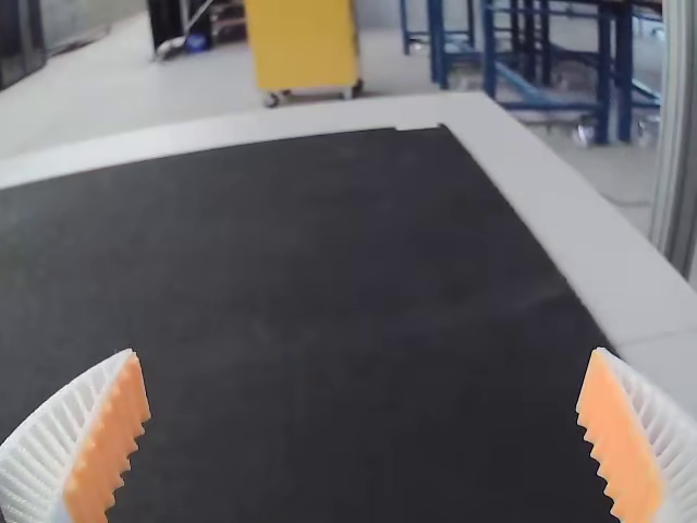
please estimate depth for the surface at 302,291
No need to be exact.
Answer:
0.51 m.
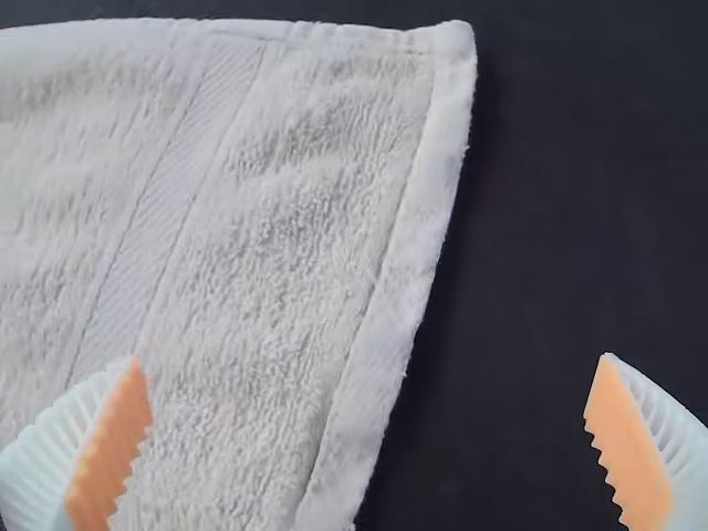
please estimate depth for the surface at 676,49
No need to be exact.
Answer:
0.19 m.
